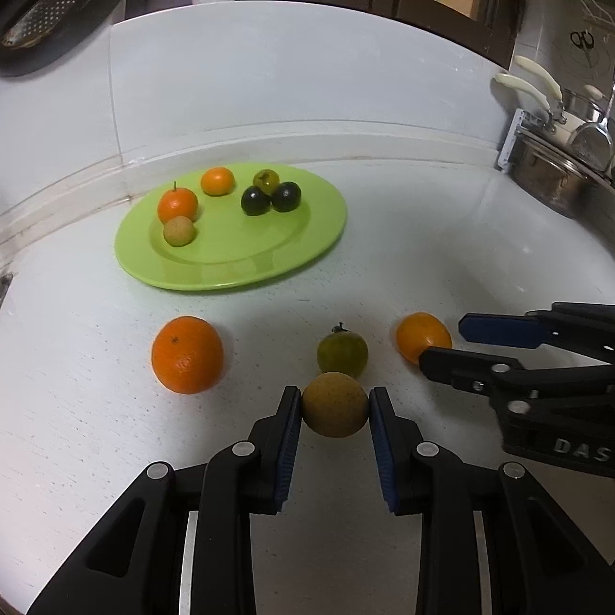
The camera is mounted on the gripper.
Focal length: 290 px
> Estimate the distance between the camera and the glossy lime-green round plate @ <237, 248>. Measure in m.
0.222 m
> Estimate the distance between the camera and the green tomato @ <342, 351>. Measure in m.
0.149 m
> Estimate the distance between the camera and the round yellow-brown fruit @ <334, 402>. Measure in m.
0.107 m
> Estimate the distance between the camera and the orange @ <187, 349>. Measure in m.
0.127 m
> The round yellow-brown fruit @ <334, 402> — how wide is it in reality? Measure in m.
0.026 m
